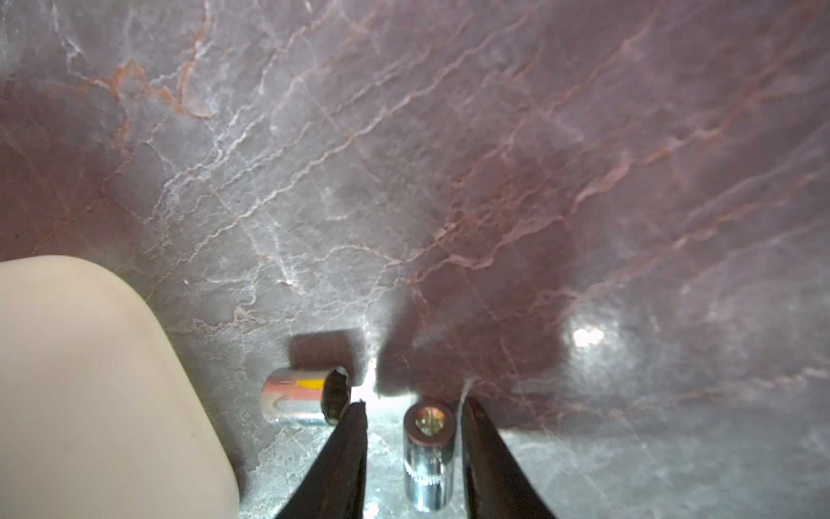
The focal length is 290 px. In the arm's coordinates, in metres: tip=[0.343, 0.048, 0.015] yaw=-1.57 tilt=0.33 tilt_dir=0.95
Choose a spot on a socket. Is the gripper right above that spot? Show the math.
Socket: at (429, 453)
Where the gripper would land: (411, 420)
Offset right in the image: about 0.008 m
Offset up in the image: about -0.001 m
Image right, in the arm's axes = (cos(yaw), sin(yaw)) = (cos(-1.57), sin(-1.57)) = (0.001, -1.000)
Image up, in the arm's axes = (-sin(yaw), cos(yaw)) = (1.000, 0.001)
Move = offset right * image right + offset up * image up = 0.008 * (0.001, -1.000) + (-0.001) * (1.000, 0.001) = (-0.001, -0.008) m
New position = tip + move = (0.343, 0.048) + (-0.001, -0.008) = (0.342, 0.040) m
Distance to move = sqrt((-0.001)^2 + (-0.008)^2) = 0.008 m
Lined up (within 0.02 m)? 0.008 < 0.02, so yes
